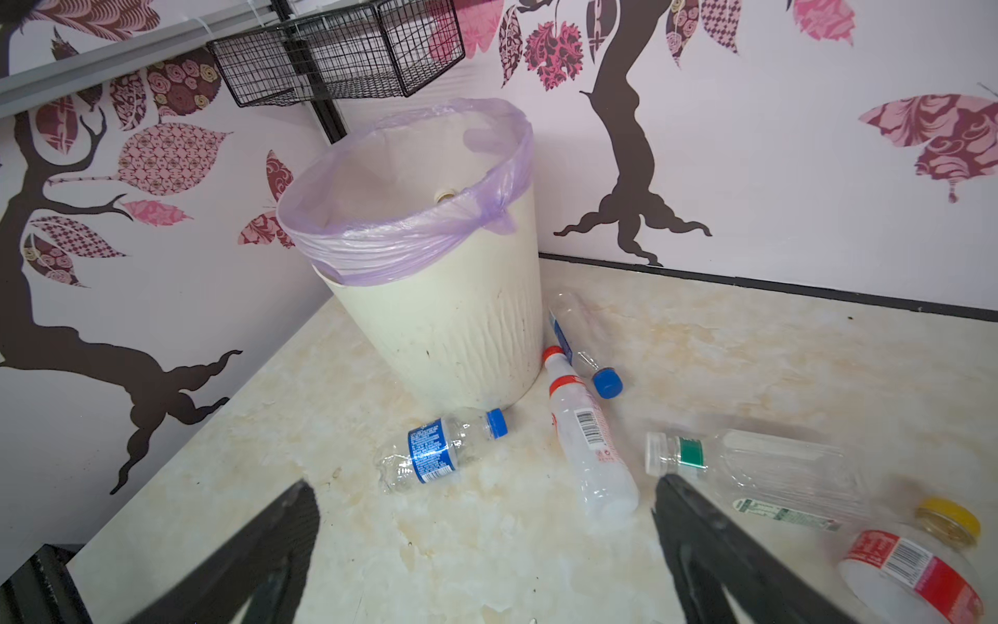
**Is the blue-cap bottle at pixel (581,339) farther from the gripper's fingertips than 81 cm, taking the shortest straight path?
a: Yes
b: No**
b

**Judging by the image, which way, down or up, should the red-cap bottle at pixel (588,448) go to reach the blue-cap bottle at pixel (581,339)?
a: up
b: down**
a

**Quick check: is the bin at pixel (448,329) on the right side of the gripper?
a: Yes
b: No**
b

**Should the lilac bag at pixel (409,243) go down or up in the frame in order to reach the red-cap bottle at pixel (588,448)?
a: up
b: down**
b

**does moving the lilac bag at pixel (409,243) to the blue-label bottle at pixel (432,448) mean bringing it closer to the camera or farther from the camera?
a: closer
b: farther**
b

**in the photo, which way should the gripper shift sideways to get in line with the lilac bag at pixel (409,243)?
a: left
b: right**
a

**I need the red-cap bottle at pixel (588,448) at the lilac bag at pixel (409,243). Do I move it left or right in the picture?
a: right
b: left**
b

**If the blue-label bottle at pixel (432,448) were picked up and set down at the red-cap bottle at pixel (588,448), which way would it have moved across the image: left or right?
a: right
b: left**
a

